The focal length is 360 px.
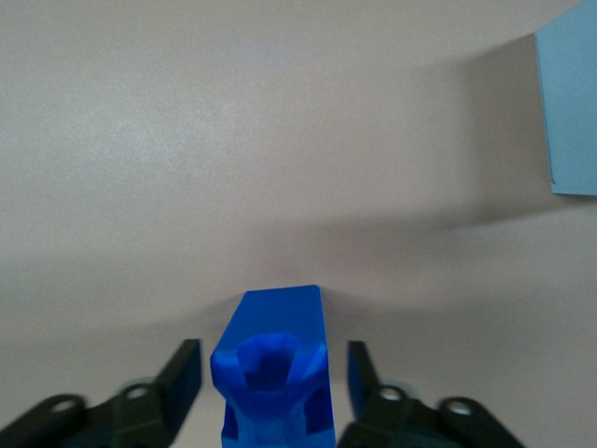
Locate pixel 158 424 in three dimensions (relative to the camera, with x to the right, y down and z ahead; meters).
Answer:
(-0.034, 0.047, 0.084)

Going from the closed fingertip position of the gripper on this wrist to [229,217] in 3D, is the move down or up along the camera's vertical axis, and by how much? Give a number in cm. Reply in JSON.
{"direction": "up", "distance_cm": 5.7}

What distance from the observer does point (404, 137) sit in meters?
0.203

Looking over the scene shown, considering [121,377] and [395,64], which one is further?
[121,377]

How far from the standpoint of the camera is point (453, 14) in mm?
195

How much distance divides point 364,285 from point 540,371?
0.123m

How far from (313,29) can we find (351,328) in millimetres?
172

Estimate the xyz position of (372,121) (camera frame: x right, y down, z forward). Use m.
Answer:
(0.039, -0.058, 0.202)

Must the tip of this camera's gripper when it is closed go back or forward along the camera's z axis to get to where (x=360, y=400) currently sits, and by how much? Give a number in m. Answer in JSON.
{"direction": "back", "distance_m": 0.042}

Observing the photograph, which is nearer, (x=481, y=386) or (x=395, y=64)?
(x=395, y=64)

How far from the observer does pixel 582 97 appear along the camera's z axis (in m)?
0.172

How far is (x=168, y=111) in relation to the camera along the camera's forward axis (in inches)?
7.96

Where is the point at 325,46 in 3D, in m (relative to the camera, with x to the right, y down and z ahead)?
(0.012, -0.099, 0.197)

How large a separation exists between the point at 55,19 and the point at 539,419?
369 millimetres

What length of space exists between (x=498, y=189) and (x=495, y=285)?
5.7 centimetres

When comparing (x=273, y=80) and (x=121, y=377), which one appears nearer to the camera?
(x=273, y=80)

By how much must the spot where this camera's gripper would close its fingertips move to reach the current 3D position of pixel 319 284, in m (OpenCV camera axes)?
(0.020, -0.018, 0.058)

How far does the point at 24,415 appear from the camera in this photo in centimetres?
9.4

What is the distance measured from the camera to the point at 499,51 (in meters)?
0.197

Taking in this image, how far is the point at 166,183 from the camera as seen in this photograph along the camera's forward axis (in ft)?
0.679

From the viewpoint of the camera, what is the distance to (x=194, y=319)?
216 mm

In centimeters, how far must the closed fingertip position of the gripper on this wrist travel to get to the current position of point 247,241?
7.4

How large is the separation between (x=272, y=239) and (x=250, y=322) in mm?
58

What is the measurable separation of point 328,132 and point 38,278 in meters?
0.193

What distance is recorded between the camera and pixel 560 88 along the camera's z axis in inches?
7.30
